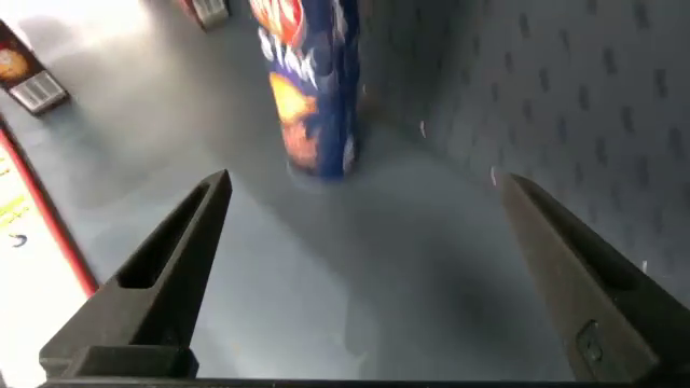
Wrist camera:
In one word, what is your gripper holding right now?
Nothing
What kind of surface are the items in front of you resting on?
A smooth grey surface
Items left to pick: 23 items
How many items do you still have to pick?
23 items
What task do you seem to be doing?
I seem to be reaching toward a blue can with my gripper open, probably to grasp it.
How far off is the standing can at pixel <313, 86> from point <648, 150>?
20 cm
